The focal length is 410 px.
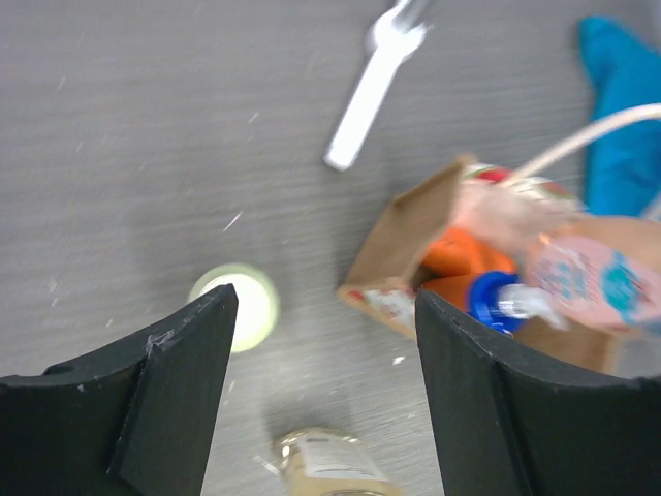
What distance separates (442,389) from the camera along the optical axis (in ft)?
0.371

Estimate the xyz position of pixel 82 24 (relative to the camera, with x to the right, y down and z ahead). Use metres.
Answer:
(-0.275, -0.249, 0.442)

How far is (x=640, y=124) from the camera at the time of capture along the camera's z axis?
0.567m

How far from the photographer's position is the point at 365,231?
1.551ft

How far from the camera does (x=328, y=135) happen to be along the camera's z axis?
0.481m

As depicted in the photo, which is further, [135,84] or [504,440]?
[135,84]

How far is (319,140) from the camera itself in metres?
0.478

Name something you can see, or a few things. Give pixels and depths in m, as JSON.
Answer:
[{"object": "yellow-green bottle", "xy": [255, 307], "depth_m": 0.286}]

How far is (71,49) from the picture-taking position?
1.429ft

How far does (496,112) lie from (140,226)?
0.461m

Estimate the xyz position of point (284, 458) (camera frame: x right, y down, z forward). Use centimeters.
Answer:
(-4.7, 21.1, 40.7)

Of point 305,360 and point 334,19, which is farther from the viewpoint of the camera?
point 334,19

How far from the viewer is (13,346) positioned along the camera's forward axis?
1.271 feet

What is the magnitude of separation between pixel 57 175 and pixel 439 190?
0.387 metres

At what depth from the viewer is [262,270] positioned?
444 millimetres

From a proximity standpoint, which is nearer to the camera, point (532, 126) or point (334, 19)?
point (334, 19)

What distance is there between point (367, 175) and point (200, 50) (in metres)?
0.241

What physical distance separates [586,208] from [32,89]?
0.674 meters
